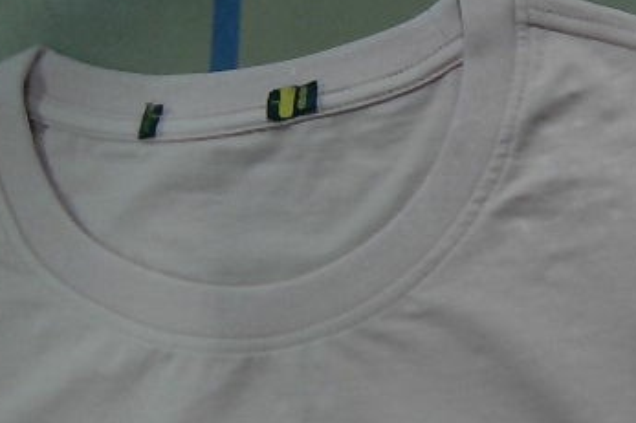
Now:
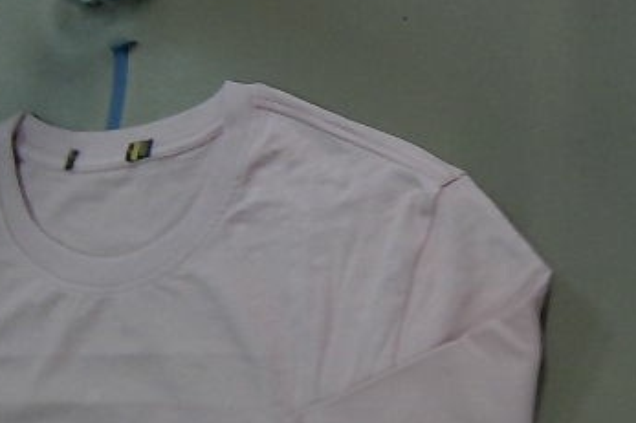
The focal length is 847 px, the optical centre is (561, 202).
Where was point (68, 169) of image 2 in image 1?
[145, 137]
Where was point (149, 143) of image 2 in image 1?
[311, 89]
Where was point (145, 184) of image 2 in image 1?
[309, 157]
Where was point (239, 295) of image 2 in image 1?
[544, 343]
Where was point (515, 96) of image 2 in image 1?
out of view
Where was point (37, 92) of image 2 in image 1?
[63, 15]
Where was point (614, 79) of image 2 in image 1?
out of view
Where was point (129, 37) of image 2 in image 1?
out of view
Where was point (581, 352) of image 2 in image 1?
out of view
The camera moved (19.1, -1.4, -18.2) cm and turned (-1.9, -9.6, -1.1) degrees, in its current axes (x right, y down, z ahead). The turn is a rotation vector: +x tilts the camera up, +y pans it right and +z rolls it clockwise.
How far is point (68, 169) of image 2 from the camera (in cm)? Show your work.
Match in image 1: (145, 137)
Lens distortion: small
Without the rotation = (145, 137) rotated by (1.9, 9.6, 1.1) degrees = (310, 107)
Shift in x = 310 - 68 = 242 px
Pixels from centre = 310 - 561 = -251 px
Depth = (focal length · move right - pixels from centre · move ahead) / shift = (847 · 19.1 - (-251) · (-18.2)) / 242 = (16177.7 - 4568.2) / 242 = 11609.5 / 242 = 48.0 cm
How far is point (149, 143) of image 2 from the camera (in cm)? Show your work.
Match in image 1: (311, 89)
Lens distortion: small
Without the rotation = (311, 89) rotated by (1.9, 9.6, 1.1) degrees = (461, 61)
Shift in x = 461 - 149 = 312 px
Pixels from centre = 461 - 561 = -100 px
Depth = (focal length · move right - pixels from centre · move ahead) / shift = (847 · 19.1 - (-100) · (-18.2)) / 312 = (16177.7 - 1820) / 312 = 14357.7 / 312 = 46.0 cm
